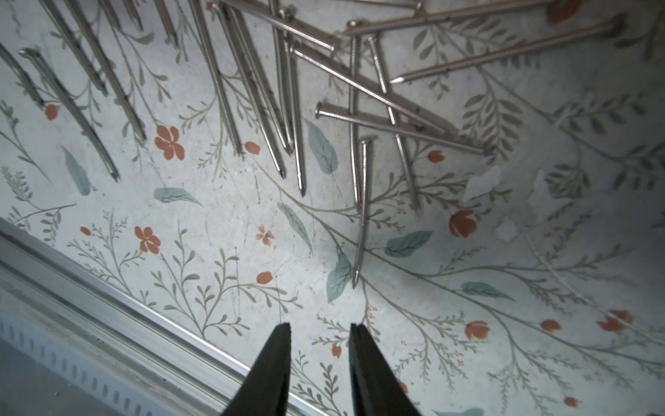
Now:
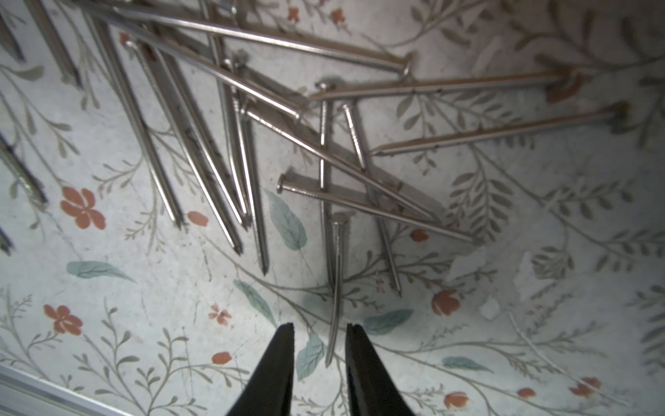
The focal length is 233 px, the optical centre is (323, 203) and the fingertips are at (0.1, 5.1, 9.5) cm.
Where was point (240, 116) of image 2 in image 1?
[289, 55]
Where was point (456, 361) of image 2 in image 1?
[475, 287]
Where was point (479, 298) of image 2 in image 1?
[495, 219]
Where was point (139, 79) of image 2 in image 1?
[217, 35]
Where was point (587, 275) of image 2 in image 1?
[605, 193]
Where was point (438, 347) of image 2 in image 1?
[457, 271]
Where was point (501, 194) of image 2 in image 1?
[510, 113]
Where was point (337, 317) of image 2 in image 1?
[363, 238]
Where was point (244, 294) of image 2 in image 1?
[285, 215]
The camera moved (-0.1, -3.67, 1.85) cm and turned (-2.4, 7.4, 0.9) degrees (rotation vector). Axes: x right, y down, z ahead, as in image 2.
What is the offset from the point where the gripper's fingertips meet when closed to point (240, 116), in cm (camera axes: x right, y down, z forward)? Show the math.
Match in image 1: (289, 55)
Lens distortion: small, but non-square pixels can throw off triangulation
Estimated depth ≈ 8.1 cm
Right of the camera ≈ -2.9 cm
Down from the camera ≈ -2.8 cm
From the fingertips = (right, down, depth) - fingertips = (-2.9, -2.8, 8.1) - (0.1, 5.1, 9.5) = (-3.0, -7.9, -1.4) cm
Would closing now pinch that exact spot? no
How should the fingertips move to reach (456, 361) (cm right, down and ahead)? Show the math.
Match in image 1: (475, 287)
Lens distortion: small
Without the rotation = (475, 287) rotated by (2.4, -7.4, -0.9) degrees = (435, 269)
Disparity in y = 269 - 361 = -92 px
Pixels from centre = 269 - 203 = 66 px
Depth = (focal length * move down - pixels from centre * move ahead) / disparity = (233 * (-3.67) - 66 * 1.85) / (-92) = (-855.11 - 122.1) / (-92) = -977.21 / (-92) = 10.6 cm
Right of the camera ≈ 6.1 cm
Down from the camera ≈ 6.7 cm
From the fingertips = (right, down, depth) - fingertips = (6.1, 6.7, 10.6) - (0.1, 5.1, 9.5) = (6.0, 1.6, 1.1) cm
Would closing now pinch that exact spot? no
